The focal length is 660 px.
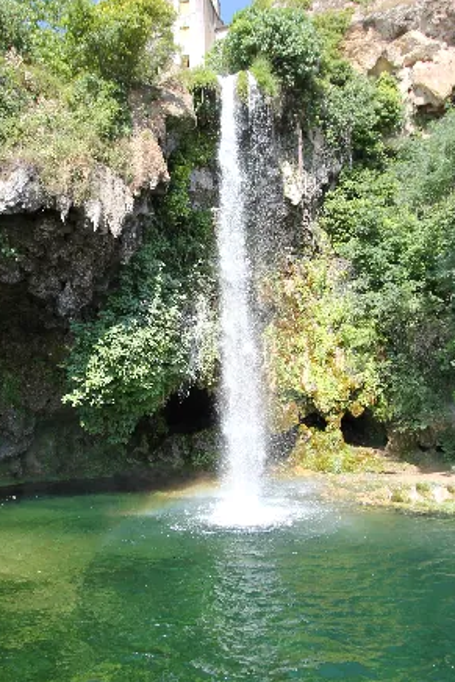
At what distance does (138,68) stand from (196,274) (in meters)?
6.36

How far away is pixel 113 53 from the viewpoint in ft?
61.0

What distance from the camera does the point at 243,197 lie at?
22.4 meters

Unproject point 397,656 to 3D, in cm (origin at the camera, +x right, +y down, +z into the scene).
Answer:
(202, 374, 803)

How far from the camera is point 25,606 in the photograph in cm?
959

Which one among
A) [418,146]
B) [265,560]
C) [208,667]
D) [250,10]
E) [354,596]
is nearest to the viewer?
[208,667]

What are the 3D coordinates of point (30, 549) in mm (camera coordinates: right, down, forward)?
(-3793, 4006, 12742)

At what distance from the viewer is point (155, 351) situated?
60.2 ft

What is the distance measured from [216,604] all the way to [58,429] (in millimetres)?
13553

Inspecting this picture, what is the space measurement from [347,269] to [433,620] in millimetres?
15125

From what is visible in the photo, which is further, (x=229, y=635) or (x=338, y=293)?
(x=338, y=293)

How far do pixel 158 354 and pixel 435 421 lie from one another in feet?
26.6

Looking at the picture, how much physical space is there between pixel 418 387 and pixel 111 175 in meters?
10.6

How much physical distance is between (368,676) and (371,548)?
486cm

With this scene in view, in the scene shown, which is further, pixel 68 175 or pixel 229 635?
pixel 68 175

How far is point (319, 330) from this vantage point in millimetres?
21684

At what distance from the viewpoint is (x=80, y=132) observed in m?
17.5

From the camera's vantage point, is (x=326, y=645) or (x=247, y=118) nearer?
(x=326, y=645)

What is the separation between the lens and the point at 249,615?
9205 mm

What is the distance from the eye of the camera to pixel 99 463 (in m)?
21.9

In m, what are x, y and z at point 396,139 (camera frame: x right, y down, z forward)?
(6.44, -7.68, 25.27)

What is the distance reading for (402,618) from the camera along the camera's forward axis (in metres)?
9.11

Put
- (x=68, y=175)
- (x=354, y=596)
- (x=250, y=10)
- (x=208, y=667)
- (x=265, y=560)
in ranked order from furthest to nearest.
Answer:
(x=250, y=10) → (x=68, y=175) → (x=265, y=560) → (x=354, y=596) → (x=208, y=667)
